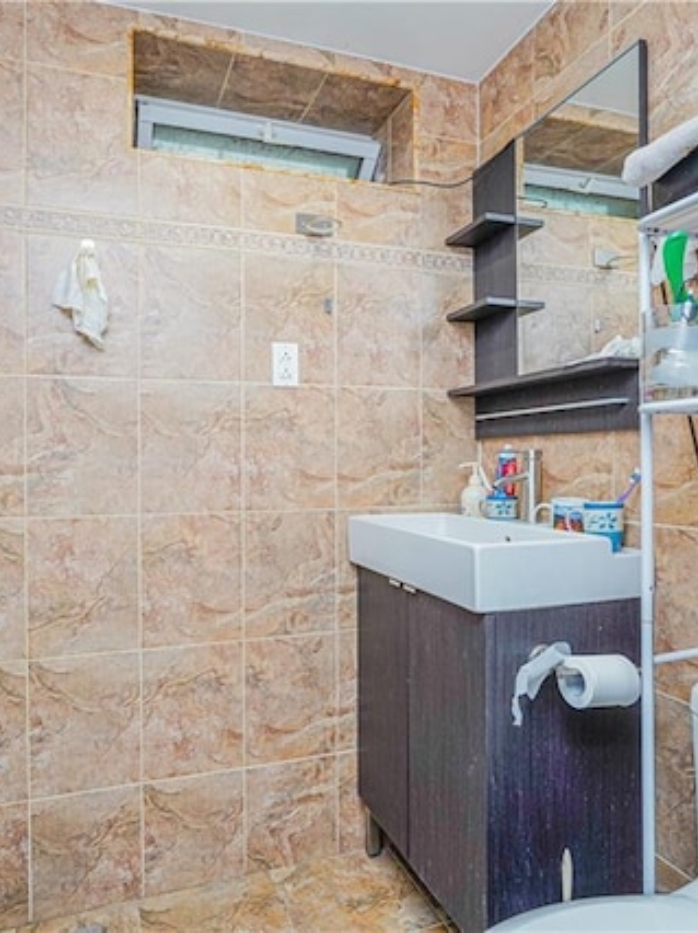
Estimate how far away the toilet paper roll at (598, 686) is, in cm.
111.8
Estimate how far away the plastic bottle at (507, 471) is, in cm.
181.7
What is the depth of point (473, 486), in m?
1.900
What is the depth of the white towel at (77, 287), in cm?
160.1
